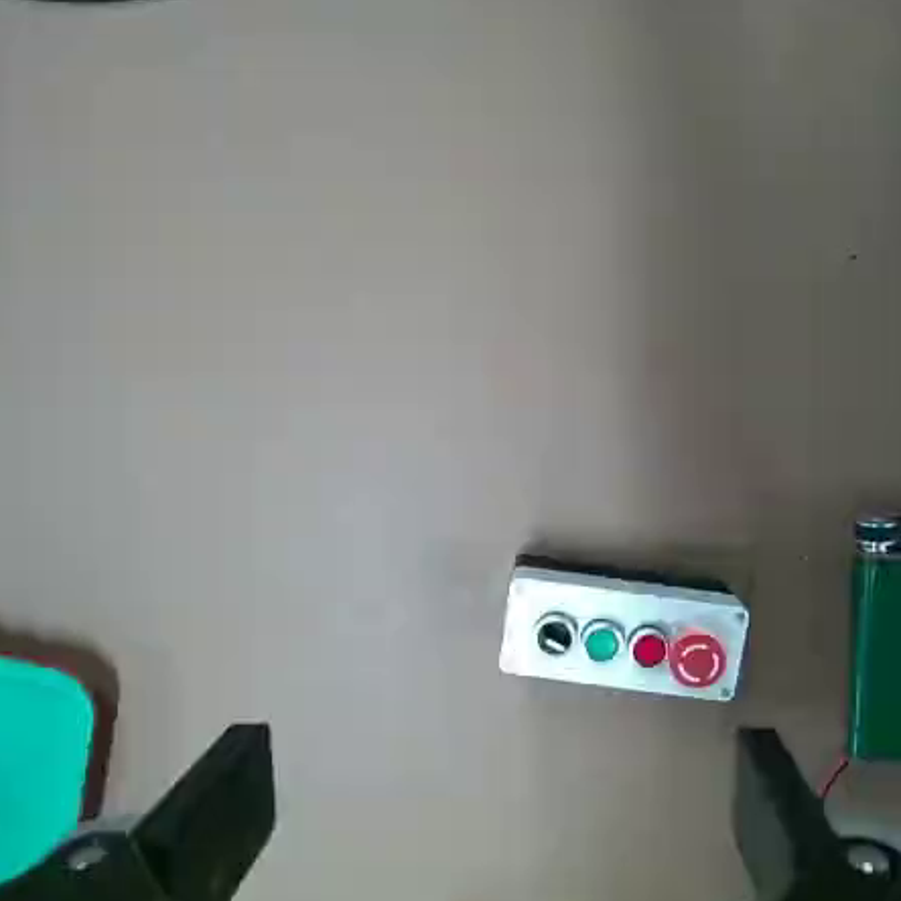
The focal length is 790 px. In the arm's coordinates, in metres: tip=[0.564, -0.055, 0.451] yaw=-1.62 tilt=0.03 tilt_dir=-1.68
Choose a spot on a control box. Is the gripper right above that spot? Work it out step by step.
Control box: at (644, 634)
Going straight down, the gripper lands at: (533, 474)
Gap right in the image: about 0.077 m
Gap up in the image: about -0.103 m
Image right, in the arm's axes = (cos(yaw), sin(yaw)) = (cos(-1.62), sin(-1.62)) = (-0.049, -0.999)
Image up, in the arm's axes = (-sin(yaw), cos(yaw)) = (0.999, -0.049)
Move = gap right * image right + gap up * image up = 0.077 * (-0.049, -0.999) + (-0.103) * (0.999, -0.049) = (-0.107, -0.072) m
Goal = tip + move = (0.564, -0.055) + (-0.107, -0.072) = (0.457, -0.127) m
Distance to move = sqrt((-0.107)^2 + (-0.072)^2) = 0.129 m
Lined up (within 0.02 m)? 0.129 >= 0.02, so no
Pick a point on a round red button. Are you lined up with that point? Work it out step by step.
Round red button: at (699, 660)
Going straight down, the gripper lands at: (533, 474)
Gap right in the image: about 0.113 m
Gap up in the image: about -0.119 m
Image right, in the arm's axes = (cos(yaw), sin(yaw)) = (cos(-1.62), sin(-1.62)) = (-0.049, -0.999)
Image up, in the arm's axes = (-sin(yaw), cos(yaw)) = (0.999, -0.049)
Move = gap right * image right + gap up * image up = 0.113 * (-0.049, -0.999) + (-0.119) * (0.999, -0.049) = (-0.124, -0.107) m
Goal = tip + move = (0.564, -0.055) + (-0.124, -0.107) = (0.440, -0.162) m
Distance to move = sqrt((-0.124)^2 + (-0.107)^2) = 0.164 m
Lined up (within 0.02 m)? 0.164 >= 0.02, so no
